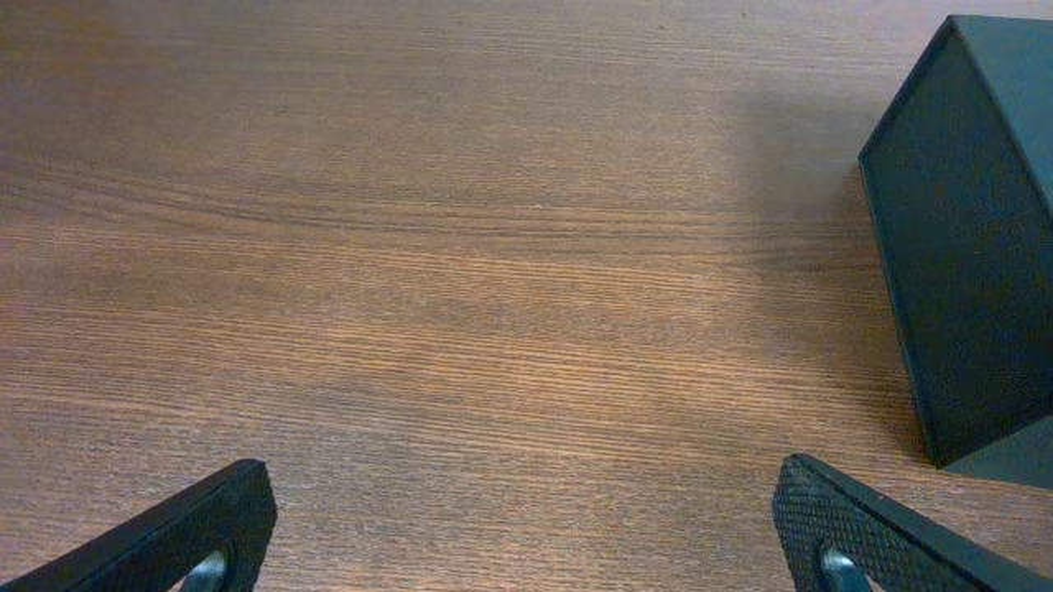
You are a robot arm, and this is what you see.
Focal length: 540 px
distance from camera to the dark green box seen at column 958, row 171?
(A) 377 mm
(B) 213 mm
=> B
